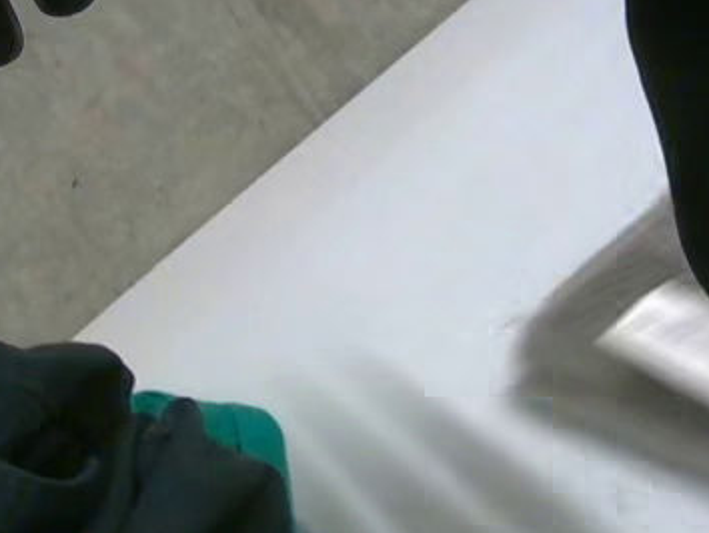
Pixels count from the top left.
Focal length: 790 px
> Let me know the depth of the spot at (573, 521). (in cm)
24.0 centimeters
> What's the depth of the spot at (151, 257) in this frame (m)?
0.687 meters
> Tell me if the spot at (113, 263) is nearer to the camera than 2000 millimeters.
yes
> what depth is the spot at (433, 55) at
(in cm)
68.5 centimeters
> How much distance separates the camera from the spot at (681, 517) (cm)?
22.3 centimeters
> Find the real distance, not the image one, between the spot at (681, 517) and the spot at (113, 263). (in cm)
54.7 centimeters
